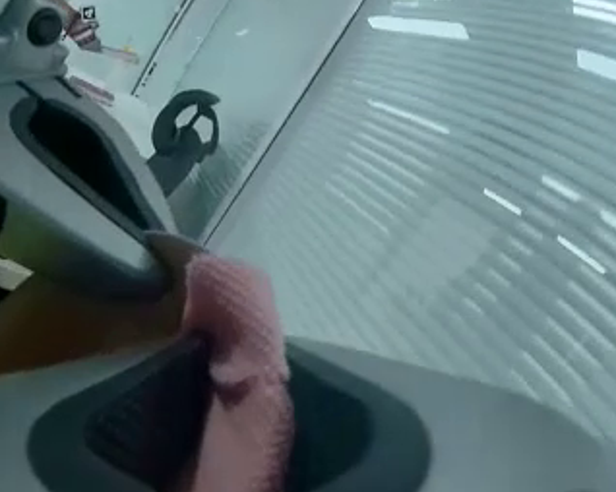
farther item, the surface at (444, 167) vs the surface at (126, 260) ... the surface at (444, 167)
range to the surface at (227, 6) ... 1094 mm
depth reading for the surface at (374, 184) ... 464 mm
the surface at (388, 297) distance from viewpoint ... 415 mm
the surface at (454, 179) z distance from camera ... 386 mm
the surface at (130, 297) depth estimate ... 86 mm
